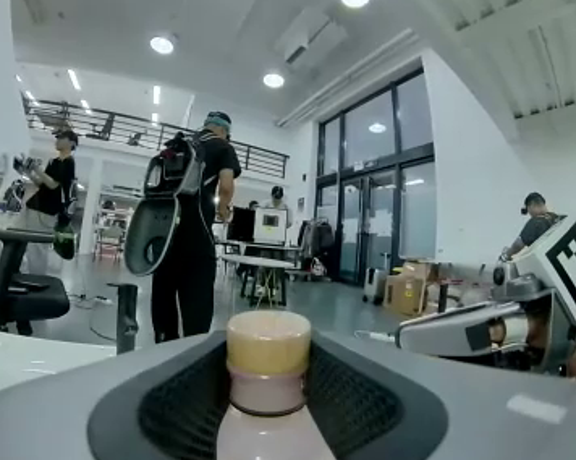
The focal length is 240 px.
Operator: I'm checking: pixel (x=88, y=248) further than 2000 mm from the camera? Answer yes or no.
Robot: yes
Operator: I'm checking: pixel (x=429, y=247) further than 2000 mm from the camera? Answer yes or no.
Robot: yes
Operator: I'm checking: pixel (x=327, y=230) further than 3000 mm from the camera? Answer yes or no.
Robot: yes
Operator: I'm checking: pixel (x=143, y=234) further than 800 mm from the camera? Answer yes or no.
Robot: yes
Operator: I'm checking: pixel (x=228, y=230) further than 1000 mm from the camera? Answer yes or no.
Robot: yes
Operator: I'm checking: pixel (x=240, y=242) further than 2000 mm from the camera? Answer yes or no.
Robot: yes
